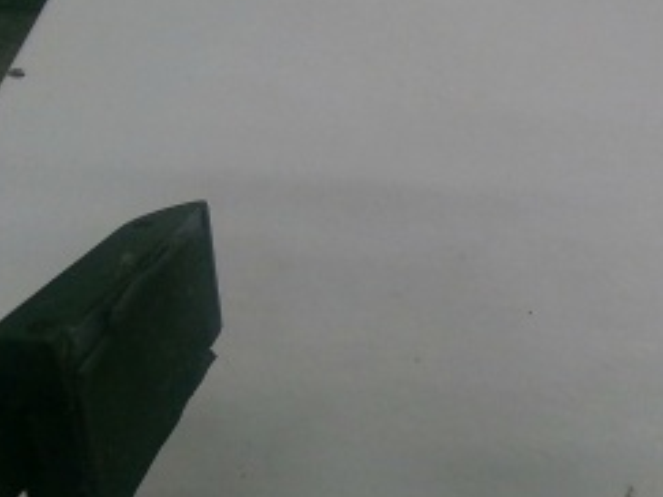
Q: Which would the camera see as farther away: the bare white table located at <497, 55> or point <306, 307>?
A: the bare white table located at <497, 55>
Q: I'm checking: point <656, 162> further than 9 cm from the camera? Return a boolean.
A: true
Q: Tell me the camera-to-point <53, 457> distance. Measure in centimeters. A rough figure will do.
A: 7 cm
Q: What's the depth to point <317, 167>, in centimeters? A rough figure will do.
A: 17 cm
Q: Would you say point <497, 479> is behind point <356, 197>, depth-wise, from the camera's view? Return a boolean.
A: false
